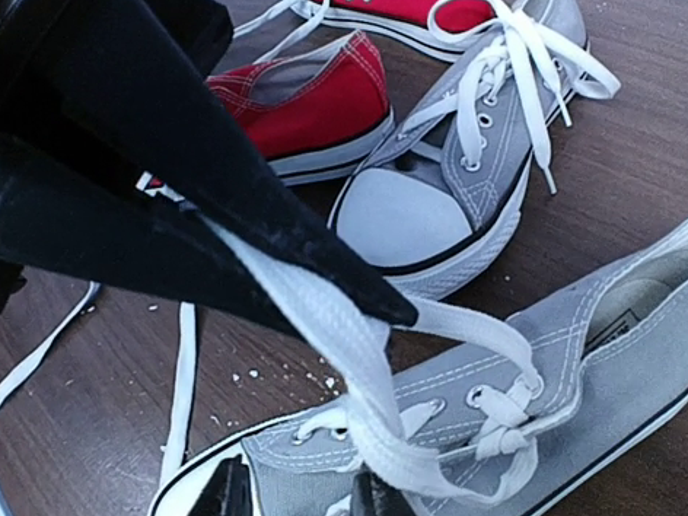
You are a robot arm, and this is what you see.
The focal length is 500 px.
If the red sneaker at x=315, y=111 were slid to the grey shoe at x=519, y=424, which way would it move in the image, down or up?
down
Which direction should the gripper move sideways to line up with the red sneaker?
right
Does the grey shoe have to move left or right to be centred horizontally in the picture?
left
Suppose the red sneaker doesn't move. Would the grey shoe have to travel farther from the camera or closer to the camera to reach it?
farther
